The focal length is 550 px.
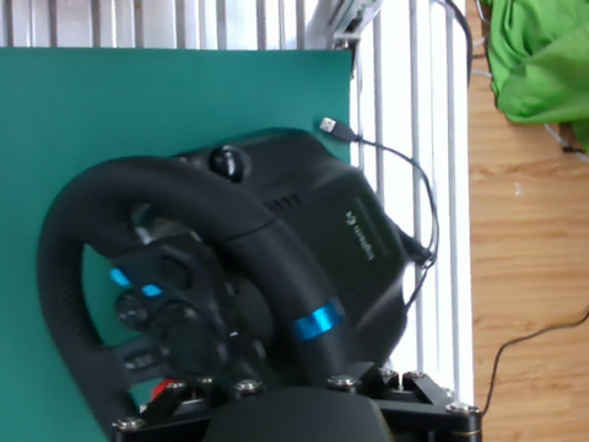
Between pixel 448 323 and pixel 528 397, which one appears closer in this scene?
pixel 448 323

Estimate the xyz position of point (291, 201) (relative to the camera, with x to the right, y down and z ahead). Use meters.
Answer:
(-0.002, -0.015, 0.438)

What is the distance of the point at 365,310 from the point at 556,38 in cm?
131.6

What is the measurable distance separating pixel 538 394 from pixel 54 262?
1.481 metres

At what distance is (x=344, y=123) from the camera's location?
566 millimetres

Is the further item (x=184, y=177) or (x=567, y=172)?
(x=567, y=172)

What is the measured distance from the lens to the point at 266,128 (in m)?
0.518

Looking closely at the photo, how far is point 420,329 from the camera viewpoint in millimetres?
590

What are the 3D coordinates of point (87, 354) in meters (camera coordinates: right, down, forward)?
(-0.165, 0.106, 0.444)

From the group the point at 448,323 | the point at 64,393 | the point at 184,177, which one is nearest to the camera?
the point at 184,177

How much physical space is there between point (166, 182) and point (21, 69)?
12.01 inches

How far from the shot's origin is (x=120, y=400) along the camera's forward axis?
449 millimetres

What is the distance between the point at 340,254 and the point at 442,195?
19.2cm

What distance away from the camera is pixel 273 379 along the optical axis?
0.384m

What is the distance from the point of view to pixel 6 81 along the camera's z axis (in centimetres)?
52.8

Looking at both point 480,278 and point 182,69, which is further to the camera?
point 480,278

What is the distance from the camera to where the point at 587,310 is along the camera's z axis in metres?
1.556

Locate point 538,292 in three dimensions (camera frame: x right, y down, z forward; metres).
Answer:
(0.677, 0.200, 1.535)

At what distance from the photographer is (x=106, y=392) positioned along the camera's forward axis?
44.6 cm

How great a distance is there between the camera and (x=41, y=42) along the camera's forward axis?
1.765 ft

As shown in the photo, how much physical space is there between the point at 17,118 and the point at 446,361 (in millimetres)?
495

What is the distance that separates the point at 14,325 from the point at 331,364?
367 millimetres

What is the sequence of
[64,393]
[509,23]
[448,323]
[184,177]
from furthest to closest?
1. [509,23]
2. [448,323]
3. [64,393]
4. [184,177]
